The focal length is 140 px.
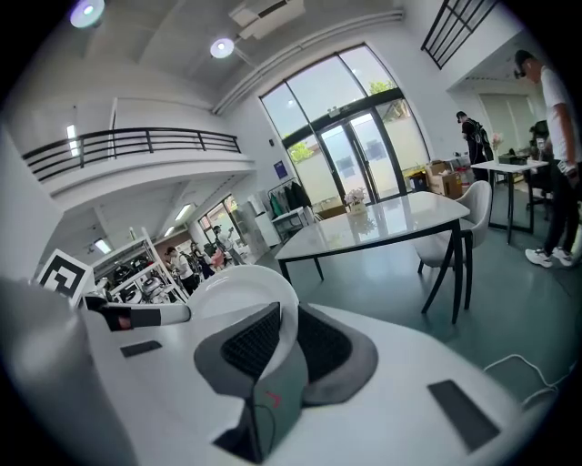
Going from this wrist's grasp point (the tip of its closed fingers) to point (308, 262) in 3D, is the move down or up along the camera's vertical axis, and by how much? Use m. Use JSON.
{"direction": "down", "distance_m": 0.399}

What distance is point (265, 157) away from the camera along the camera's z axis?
3.584 meters

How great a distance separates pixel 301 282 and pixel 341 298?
2.164 feet

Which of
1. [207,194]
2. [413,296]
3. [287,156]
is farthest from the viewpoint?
[207,194]

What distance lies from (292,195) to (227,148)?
230.3 centimetres

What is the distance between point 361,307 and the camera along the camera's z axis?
1.004m

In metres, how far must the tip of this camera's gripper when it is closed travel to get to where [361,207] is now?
1.051

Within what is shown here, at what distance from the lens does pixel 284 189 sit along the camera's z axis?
141.52 inches

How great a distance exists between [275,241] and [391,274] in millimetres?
3239

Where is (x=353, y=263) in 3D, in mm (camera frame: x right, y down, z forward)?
(781, 358, 1615)

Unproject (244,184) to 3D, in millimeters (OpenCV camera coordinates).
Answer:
(-1518, -1643, 4166)

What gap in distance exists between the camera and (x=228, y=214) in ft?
17.237

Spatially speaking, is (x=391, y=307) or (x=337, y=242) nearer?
(x=337, y=242)

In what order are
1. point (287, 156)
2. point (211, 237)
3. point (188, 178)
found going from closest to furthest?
point (188, 178) < point (287, 156) < point (211, 237)

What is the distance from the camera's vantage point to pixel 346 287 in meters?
1.309

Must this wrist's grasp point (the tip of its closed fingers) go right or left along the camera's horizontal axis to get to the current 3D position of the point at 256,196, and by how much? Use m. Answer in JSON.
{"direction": "left", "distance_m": 0.993}

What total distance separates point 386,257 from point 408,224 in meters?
1.101

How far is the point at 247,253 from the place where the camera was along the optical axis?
200.51 inches

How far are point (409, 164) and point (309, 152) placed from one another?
2.648 metres

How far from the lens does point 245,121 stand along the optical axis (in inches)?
131.30

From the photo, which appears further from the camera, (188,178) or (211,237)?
(211,237)

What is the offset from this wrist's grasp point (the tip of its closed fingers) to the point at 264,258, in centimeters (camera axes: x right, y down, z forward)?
(-74.8, 59.6, 367.6)

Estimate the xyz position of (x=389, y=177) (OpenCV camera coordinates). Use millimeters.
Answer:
(2505, -1474, 2892)

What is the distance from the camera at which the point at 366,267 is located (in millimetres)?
1435

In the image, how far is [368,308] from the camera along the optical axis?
37.39 inches

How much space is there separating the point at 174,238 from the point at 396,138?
28.486 ft

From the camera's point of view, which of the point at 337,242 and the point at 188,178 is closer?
the point at 337,242
